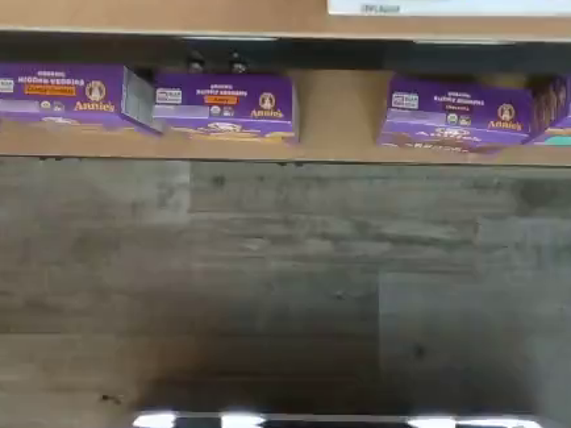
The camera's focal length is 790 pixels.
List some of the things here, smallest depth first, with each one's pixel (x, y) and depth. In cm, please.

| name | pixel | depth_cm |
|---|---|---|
| purple snack box | [455, 117] | 76.0 |
| purple snack box | [198, 106] | 77.4 |

